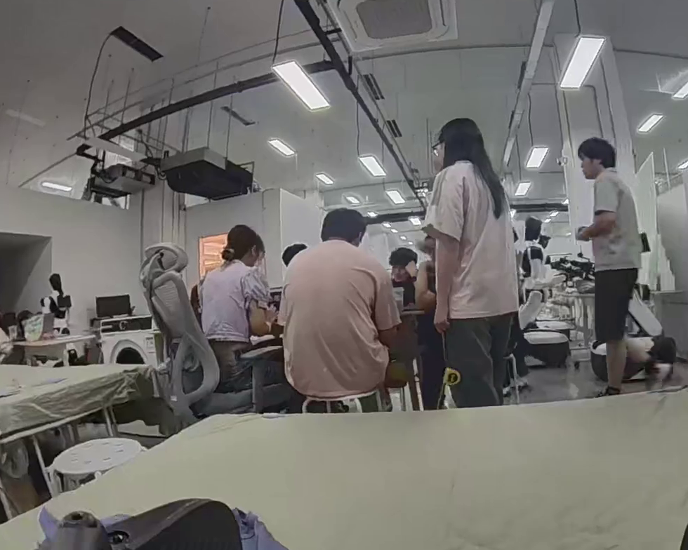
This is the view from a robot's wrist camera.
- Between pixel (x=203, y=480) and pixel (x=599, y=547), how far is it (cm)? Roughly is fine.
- Roughly 77 centimetres.
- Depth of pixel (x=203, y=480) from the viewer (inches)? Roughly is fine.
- It's 31 inches away.
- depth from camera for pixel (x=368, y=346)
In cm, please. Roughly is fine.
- Close to 154 centimetres.
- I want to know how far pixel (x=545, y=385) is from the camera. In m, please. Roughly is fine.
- Maybe 2.88 metres.
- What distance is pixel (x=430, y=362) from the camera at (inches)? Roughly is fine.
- Looks like 86 inches.
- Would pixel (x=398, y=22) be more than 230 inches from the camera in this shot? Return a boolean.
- False
